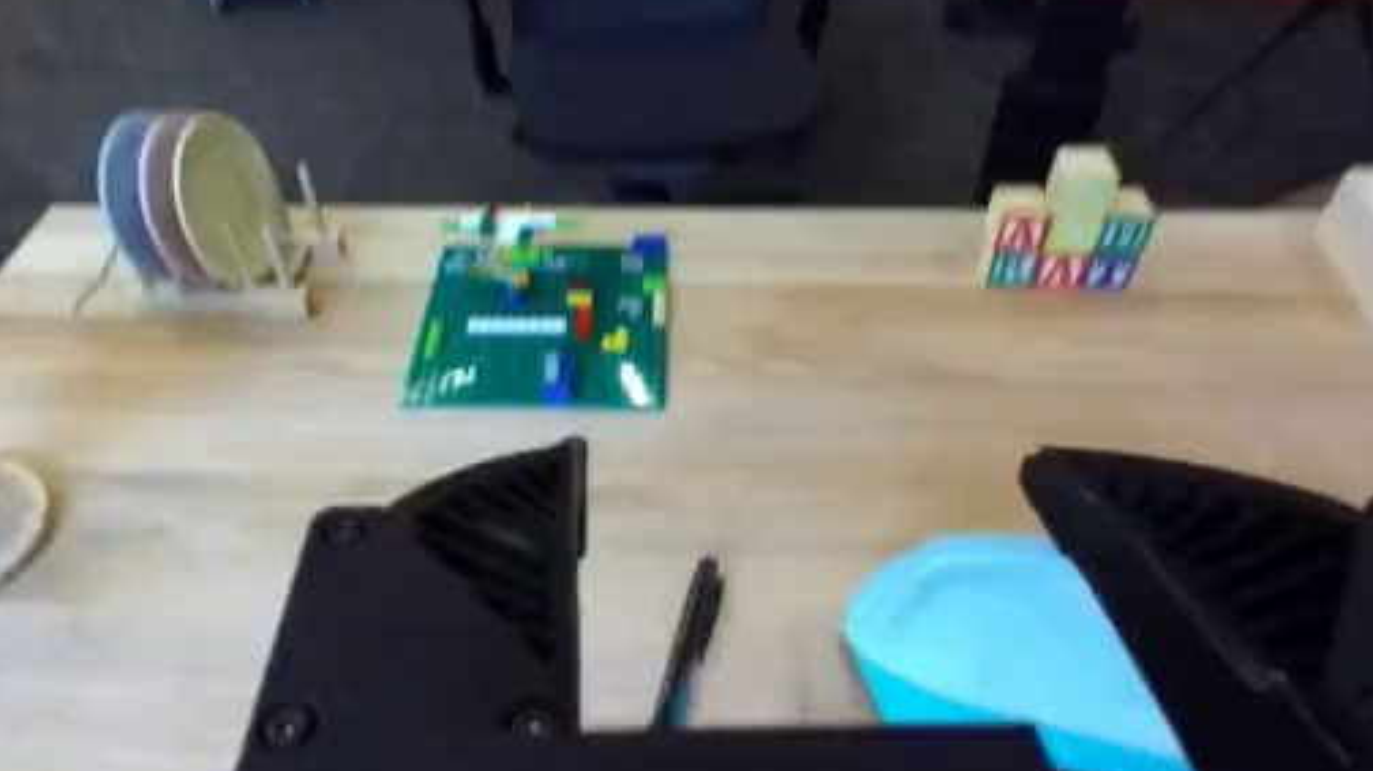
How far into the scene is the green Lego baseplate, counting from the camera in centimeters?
About 63.3 cm
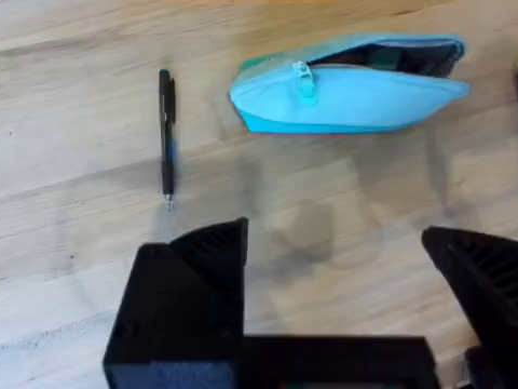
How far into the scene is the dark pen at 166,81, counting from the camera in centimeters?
About 40.4 cm
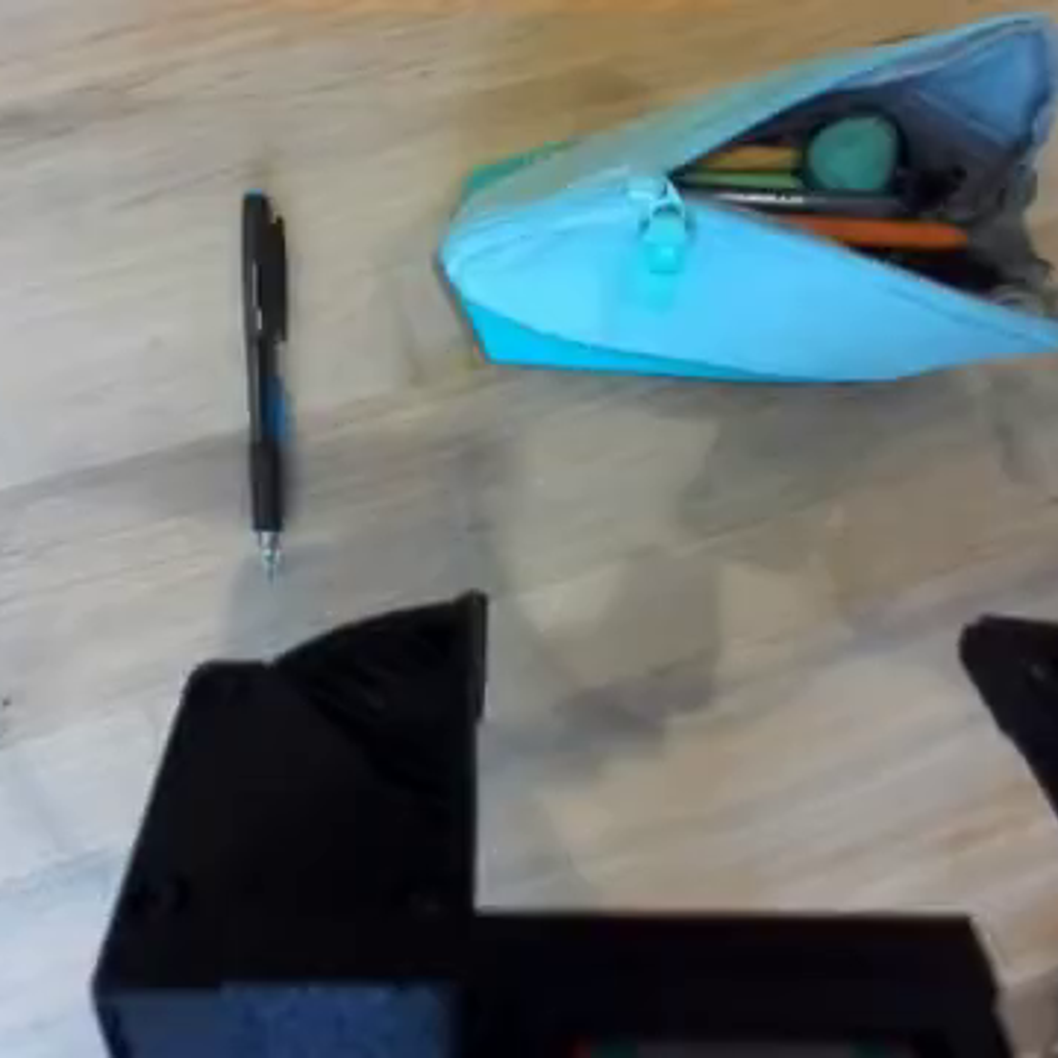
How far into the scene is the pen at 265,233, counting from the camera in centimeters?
About 40.6 cm
